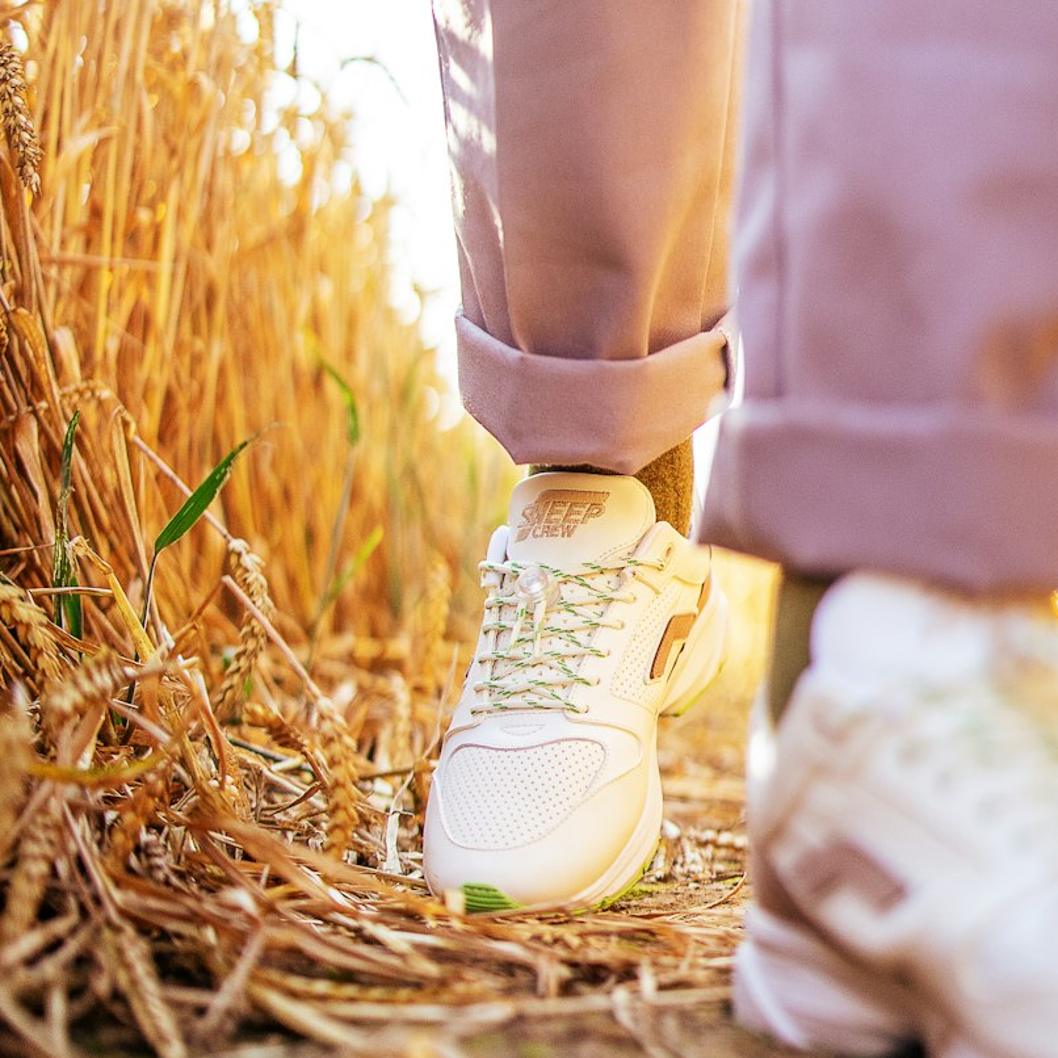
The shoe lace at pixel (1041, 754) closer than 50 cm to the lens? Return a boolean.

False

Checking: how far is point (985, 63) from my camera right now? Give it in cm. Just the number.

63.6

Say which is nearer to the lens: the white sneaker at pixel (571, 696) or the cuffed trouser hem at pixel (952, 500).

cuffed trouser hem

Find which of point (987, 5) and the green grass blade at pixel (62, 541) lies farther from the camera.

green grass blade at pixel (62, 541)

How far is point (659, 155) from me, looking through this camera? Give it in cm. Just the number.

90.5

